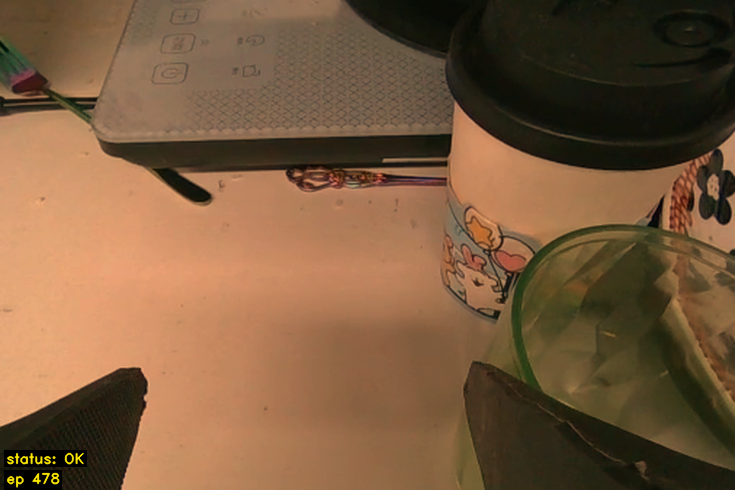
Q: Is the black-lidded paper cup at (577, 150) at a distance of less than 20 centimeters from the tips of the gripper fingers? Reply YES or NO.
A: YES.
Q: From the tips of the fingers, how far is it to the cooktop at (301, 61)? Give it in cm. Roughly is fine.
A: 20 centimeters.
